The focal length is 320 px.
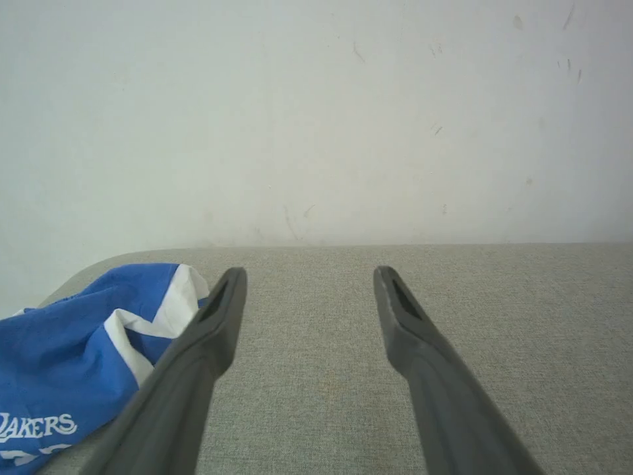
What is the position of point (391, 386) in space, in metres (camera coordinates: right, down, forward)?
(0.056, 0.111, 0.242)

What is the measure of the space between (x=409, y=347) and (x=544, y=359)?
0.783 feet

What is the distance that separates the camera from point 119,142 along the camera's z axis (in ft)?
1.734

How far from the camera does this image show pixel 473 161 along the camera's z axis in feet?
1.617

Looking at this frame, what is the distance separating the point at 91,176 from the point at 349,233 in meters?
0.469

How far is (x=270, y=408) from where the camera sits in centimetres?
24.1

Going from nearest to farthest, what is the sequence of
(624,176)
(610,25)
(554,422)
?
(554,422)
(610,25)
(624,176)

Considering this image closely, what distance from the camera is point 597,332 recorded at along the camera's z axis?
26.2 centimetres

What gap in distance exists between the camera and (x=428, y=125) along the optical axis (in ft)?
1.537

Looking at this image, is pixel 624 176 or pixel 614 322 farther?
pixel 624 176

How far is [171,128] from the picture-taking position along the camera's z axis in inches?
19.99

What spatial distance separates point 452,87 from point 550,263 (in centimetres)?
26.1

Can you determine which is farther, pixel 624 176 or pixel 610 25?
pixel 624 176

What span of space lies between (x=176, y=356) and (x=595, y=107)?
0.593 m

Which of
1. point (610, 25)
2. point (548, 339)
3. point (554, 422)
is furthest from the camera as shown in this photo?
point (610, 25)

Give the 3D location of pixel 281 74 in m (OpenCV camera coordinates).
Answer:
(-0.049, -0.227, 0.448)

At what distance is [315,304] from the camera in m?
0.333

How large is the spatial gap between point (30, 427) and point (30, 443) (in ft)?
0.036

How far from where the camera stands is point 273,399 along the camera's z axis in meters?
0.246

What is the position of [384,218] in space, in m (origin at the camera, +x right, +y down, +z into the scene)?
(0.119, -0.034, 0.563)

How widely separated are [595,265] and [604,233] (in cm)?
28.0

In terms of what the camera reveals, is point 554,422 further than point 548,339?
No

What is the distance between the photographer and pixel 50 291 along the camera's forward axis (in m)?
0.752
